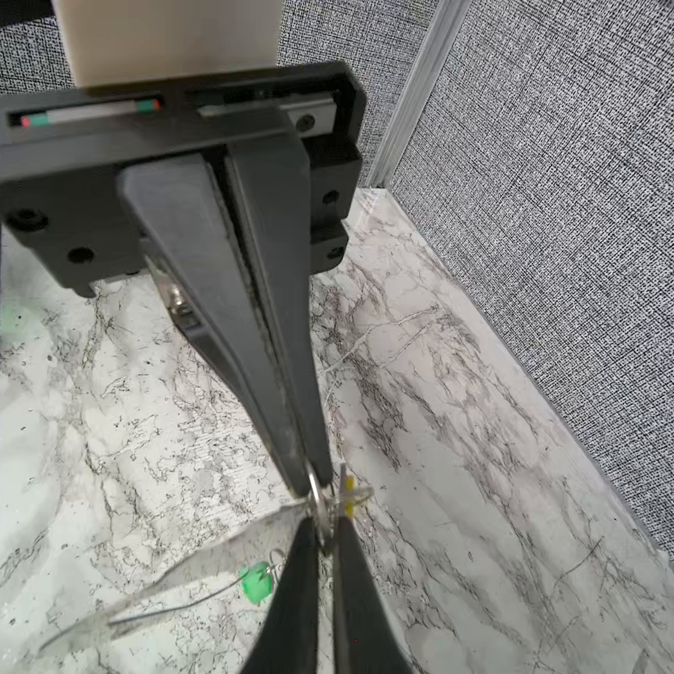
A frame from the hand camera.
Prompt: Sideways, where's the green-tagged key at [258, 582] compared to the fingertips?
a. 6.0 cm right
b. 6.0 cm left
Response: b. 6.0 cm left

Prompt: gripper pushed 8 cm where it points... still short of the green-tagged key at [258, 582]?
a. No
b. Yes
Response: b. Yes

